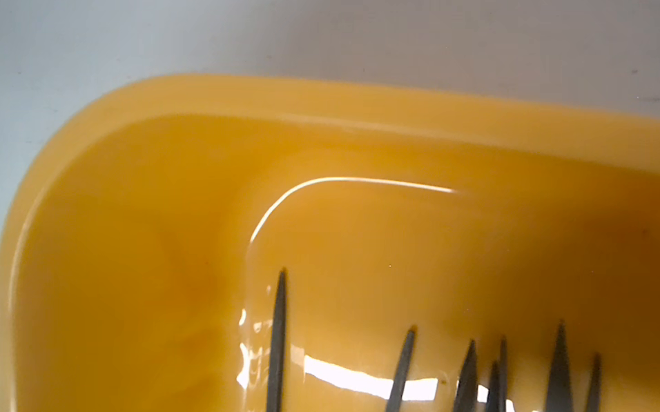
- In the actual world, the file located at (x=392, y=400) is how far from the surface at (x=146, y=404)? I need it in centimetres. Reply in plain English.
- Between the file located at (x=392, y=400) and the surface at (x=146, y=404), the distance is 7 cm.
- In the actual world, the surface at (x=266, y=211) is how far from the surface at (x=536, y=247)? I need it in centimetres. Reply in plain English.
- Between the surface at (x=266, y=211) and the surface at (x=536, y=247), the distance is 8 cm.
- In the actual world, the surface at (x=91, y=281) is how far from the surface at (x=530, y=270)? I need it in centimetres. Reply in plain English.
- Between the surface at (x=91, y=281) and the surface at (x=530, y=270), the distance is 10 cm.
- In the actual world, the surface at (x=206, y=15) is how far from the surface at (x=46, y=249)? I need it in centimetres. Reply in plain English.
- Between the surface at (x=206, y=15) and the surface at (x=46, y=249), the distance is 8 cm.
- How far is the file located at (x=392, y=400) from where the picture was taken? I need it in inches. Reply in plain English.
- Relative to the camera, the file located at (x=392, y=400) sits at a depth of 5 in.
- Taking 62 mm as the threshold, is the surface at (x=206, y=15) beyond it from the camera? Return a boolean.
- True
